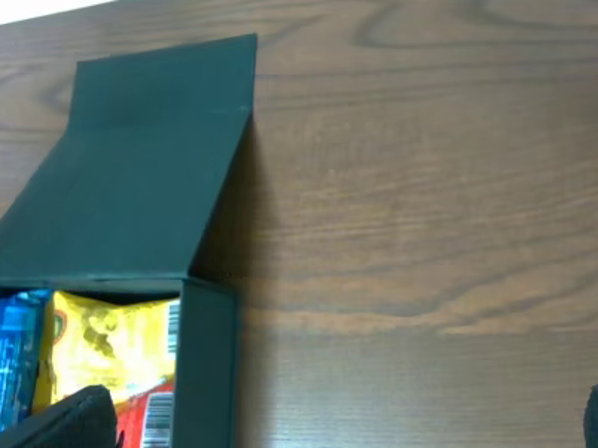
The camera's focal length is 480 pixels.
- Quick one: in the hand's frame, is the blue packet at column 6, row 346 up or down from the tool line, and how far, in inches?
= down: 6
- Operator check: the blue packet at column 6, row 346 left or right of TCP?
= left
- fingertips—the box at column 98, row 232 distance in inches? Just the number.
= 13
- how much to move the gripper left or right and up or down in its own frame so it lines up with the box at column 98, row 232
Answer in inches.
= left: 7; down: 3
